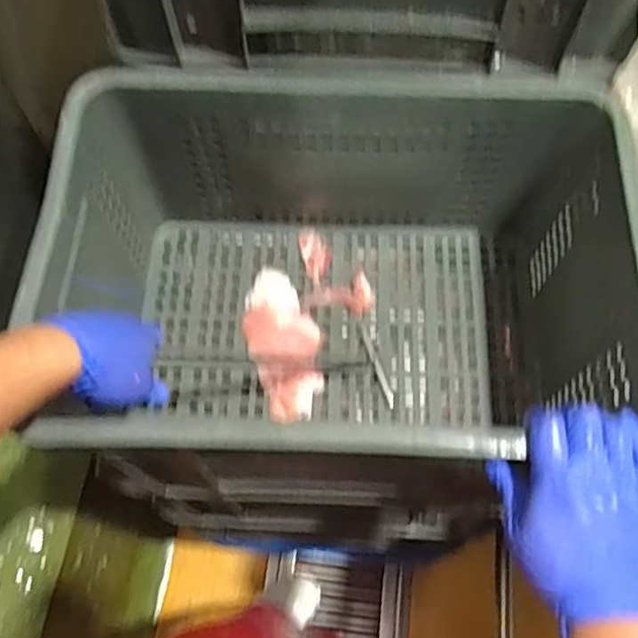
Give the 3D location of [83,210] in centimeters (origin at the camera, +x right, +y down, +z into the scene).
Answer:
(-21.7, -10.0, 58.0)

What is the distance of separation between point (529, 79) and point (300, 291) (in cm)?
34.5

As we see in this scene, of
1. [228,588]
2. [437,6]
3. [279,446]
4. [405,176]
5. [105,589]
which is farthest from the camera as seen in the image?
[228,588]

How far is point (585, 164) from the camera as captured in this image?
2.048 ft

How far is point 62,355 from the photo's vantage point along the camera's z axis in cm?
41.9

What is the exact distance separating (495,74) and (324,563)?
1.048 m

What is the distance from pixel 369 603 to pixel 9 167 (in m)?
1.048

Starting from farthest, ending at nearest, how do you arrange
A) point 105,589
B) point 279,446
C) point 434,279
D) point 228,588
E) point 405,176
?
point 228,588 > point 105,589 > point 434,279 > point 405,176 > point 279,446

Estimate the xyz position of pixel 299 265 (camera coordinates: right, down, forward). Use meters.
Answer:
(-0.024, -0.067, 0.788)

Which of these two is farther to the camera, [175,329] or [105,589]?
[105,589]

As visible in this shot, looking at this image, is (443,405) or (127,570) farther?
(127,570)

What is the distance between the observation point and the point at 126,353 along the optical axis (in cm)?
47.2

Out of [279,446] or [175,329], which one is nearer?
[279,446]

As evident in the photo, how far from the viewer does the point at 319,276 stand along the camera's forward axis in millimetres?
780

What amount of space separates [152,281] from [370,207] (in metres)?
0.283

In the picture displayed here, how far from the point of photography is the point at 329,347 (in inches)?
29.63

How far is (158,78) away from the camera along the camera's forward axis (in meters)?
0.594

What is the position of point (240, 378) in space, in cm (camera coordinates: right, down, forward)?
(-9.2, 7.0, 73.5)

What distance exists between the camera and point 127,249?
2.335 ft

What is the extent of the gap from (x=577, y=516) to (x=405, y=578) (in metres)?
0.983

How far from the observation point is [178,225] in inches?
31.99

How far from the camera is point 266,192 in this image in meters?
0.759

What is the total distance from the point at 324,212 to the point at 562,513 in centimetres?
47.8
